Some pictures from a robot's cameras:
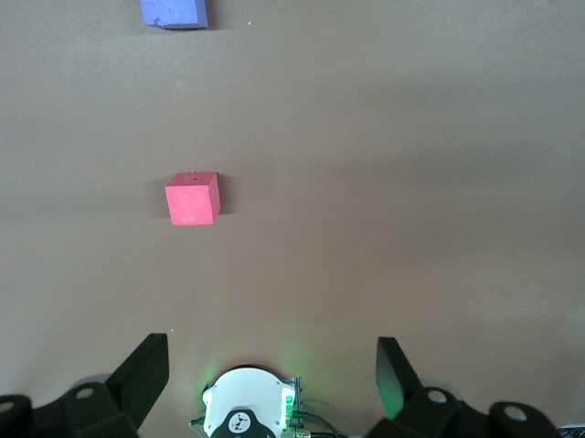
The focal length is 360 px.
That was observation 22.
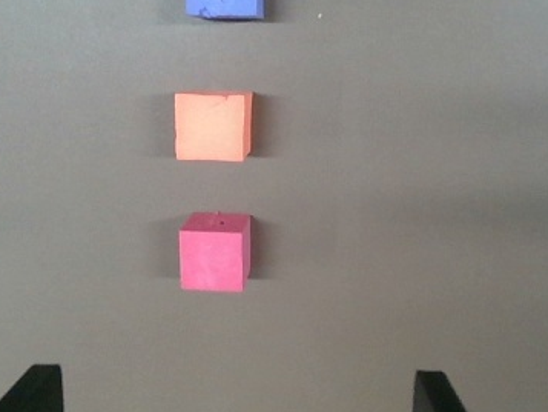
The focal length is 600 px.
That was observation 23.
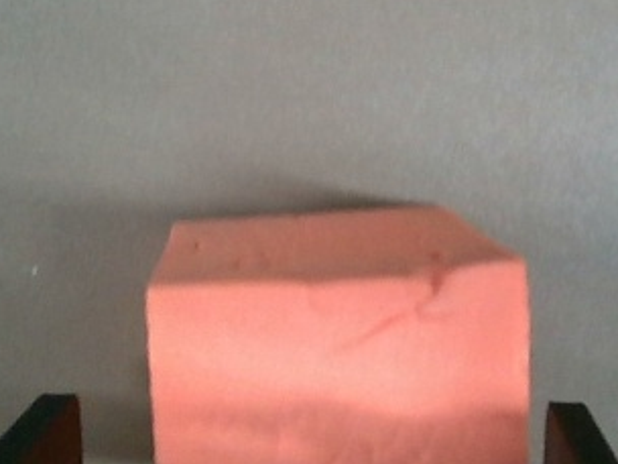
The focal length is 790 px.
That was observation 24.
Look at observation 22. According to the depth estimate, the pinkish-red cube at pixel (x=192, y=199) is forty-nine centimetres from the camera.
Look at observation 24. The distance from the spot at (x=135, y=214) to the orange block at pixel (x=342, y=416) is seven centimetres.
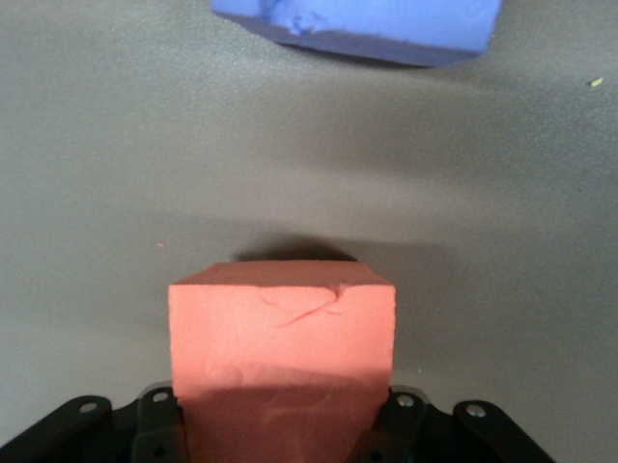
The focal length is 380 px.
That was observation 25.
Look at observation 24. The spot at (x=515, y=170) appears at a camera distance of eighteen centimetres.
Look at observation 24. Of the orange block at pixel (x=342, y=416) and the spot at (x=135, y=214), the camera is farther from the spot at (x=135, y=214).
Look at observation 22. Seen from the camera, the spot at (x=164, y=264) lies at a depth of sixty centimetres.
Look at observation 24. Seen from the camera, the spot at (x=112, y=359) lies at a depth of nineteen centimetres.
